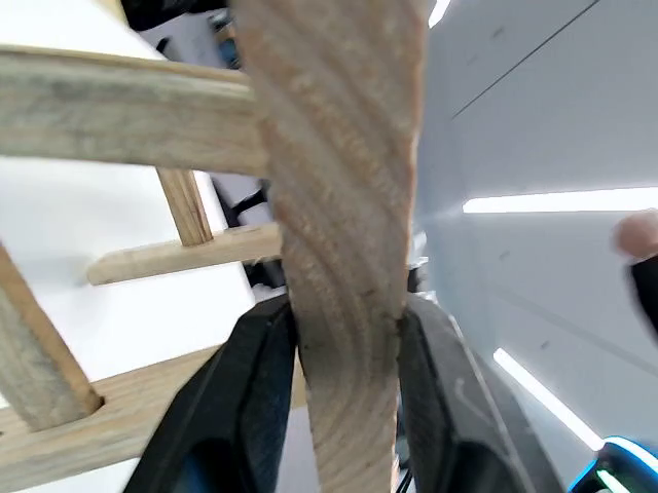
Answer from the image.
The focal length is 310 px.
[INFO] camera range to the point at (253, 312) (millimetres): 77
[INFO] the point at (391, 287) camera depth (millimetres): 76
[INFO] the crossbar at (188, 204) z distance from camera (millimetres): 231
